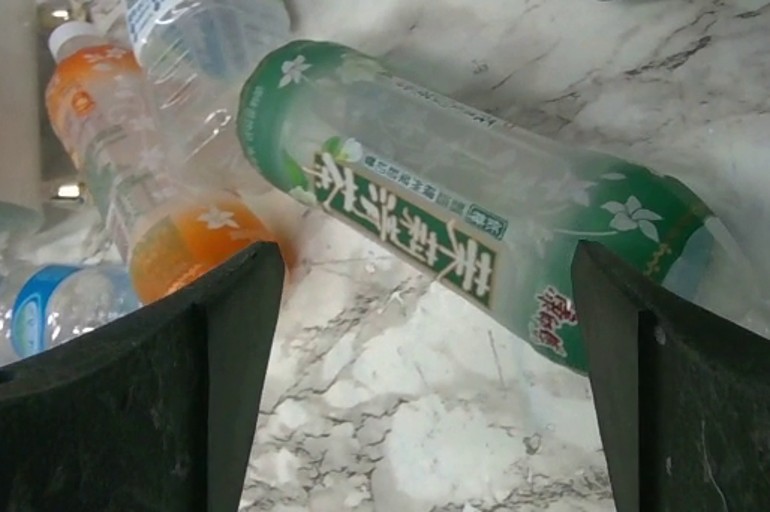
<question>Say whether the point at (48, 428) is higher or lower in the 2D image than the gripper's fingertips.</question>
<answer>Lower.</answer>
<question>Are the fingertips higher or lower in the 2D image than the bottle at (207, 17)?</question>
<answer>Lower.</answer>
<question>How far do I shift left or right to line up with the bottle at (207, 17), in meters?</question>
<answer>0.10m left.</answer>
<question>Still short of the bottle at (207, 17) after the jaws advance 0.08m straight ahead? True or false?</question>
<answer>True.</answer>
